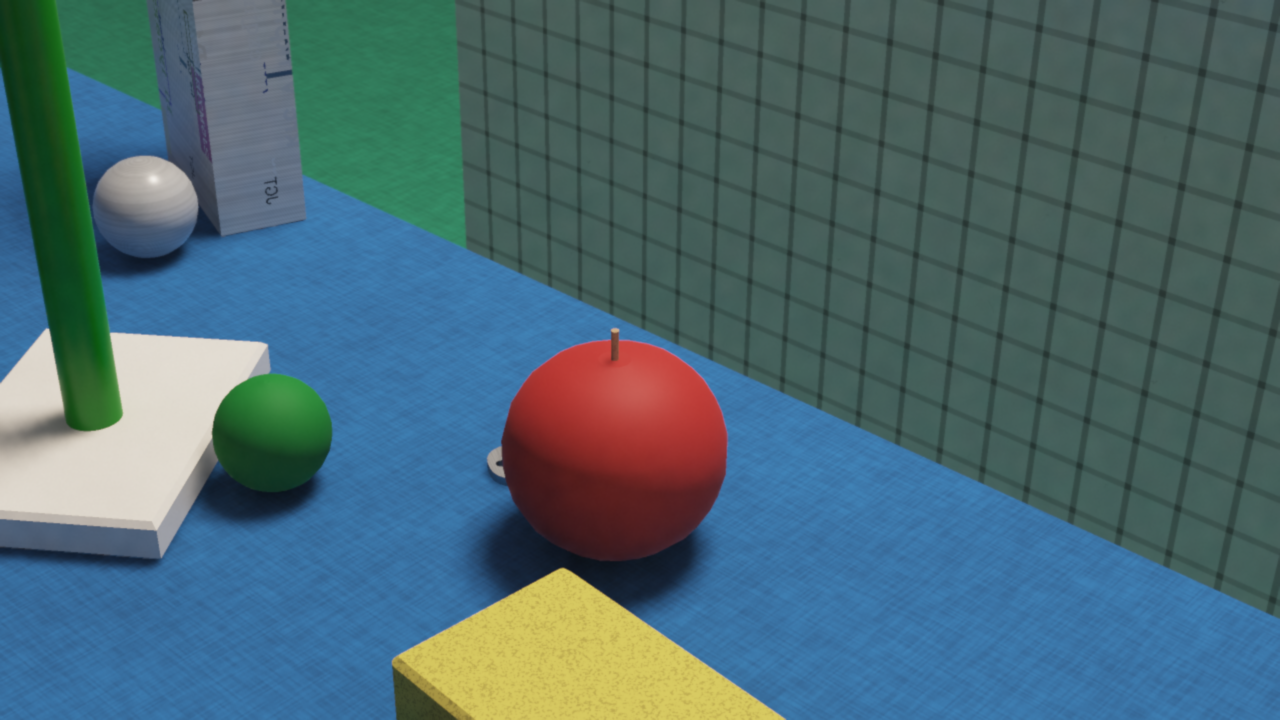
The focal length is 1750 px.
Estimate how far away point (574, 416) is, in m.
0.527
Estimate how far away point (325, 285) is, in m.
0.725
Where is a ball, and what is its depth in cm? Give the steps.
Pixel: (145, 206)
Edge pixels: (145, 156), (145, 257)
Apparent size = 257 - 156 = 101 px
Physical size ~ 4.2 cm
Depth = focal length * physical size / apparent size = 1750 * 4.2 / 101 = 72.8 cm
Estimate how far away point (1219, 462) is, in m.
0.903
